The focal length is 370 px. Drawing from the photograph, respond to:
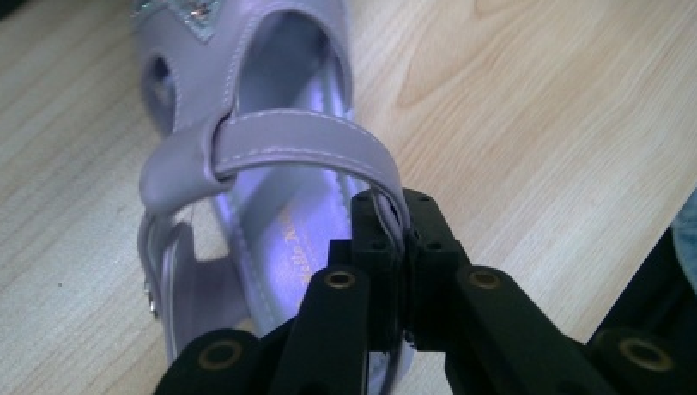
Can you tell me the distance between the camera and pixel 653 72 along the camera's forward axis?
178 mm

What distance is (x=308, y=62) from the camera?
0.132 metres

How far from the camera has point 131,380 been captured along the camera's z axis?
0.131 m

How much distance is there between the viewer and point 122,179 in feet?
0.445

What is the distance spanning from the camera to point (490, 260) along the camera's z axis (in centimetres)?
15.4

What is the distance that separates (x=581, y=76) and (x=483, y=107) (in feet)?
0.175

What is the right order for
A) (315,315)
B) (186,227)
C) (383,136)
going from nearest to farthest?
(315,315), (186,227), (383,136)

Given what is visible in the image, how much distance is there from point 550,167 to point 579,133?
0.074 feet

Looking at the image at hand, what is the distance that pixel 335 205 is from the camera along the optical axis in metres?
0.134

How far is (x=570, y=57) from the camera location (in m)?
0.171

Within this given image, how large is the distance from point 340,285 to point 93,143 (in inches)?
4.62

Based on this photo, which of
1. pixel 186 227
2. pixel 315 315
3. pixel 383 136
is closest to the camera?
pixel 315 315

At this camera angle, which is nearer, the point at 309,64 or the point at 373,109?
the point at 309,64

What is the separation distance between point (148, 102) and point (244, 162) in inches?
3.62

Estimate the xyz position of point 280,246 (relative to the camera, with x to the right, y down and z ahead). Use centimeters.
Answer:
(-2.3, 1.7, 12.8)

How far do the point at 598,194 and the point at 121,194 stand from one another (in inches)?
7.73

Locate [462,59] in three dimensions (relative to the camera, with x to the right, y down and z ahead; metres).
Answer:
(0.050, -0.060, 0.162)

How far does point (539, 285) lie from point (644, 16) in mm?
144

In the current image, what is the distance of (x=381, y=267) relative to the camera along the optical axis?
80mm

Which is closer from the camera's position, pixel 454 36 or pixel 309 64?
pixel 309 64

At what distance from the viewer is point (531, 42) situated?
16.8 centimetres

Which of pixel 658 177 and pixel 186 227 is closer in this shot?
pixel 186 227

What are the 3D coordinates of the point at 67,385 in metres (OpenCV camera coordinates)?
(-0.096, 0.065, 0.128)
